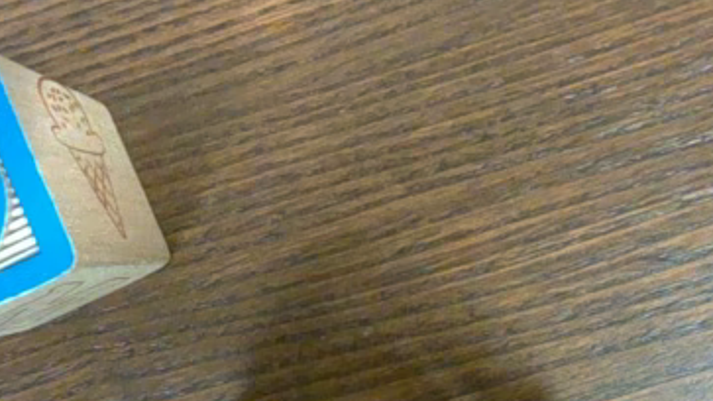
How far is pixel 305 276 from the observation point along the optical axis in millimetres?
111

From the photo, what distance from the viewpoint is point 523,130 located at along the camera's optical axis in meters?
0.11

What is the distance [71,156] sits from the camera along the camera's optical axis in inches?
3.76

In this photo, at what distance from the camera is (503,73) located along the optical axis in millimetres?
110

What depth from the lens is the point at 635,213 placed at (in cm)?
10.5

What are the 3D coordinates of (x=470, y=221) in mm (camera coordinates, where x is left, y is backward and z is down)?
(-20, -109, 4)

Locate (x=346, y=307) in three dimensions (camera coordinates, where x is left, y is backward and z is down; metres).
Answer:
(0.002, -0.110, 0.019)

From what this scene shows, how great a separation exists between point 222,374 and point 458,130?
0.194 ft

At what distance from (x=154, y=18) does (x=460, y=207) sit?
0.06m

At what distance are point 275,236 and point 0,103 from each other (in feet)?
0.15

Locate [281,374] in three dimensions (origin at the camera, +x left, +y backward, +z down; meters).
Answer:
(0.013, -0.110, 0.030)

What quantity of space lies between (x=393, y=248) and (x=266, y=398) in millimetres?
34

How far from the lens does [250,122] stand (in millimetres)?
115

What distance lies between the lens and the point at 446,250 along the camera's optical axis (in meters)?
0.11

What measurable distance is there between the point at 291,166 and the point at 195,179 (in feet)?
0.06

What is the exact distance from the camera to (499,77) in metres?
0.11

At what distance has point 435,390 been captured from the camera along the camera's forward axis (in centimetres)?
10.7

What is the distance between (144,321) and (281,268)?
0.03 metres
